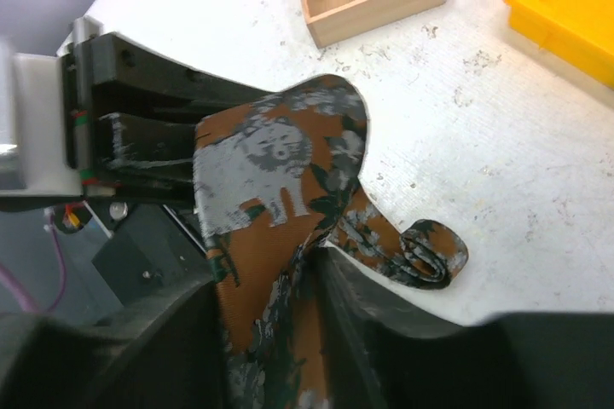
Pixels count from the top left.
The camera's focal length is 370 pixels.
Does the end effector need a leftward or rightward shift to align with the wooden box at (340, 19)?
Right
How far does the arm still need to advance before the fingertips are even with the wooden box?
0.360 m
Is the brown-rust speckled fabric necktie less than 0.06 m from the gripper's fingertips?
Yes
